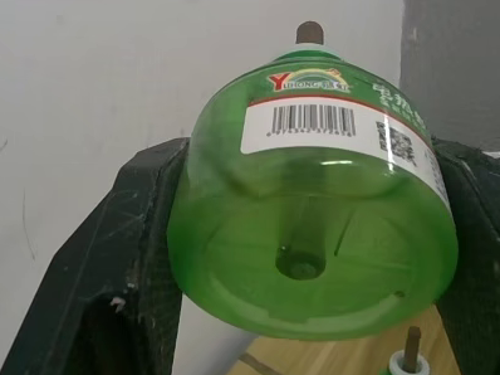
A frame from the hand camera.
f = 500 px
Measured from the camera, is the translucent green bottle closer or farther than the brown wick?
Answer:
closer
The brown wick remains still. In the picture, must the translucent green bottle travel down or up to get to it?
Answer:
down
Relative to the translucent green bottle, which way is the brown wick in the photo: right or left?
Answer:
right
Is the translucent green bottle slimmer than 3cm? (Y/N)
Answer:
N
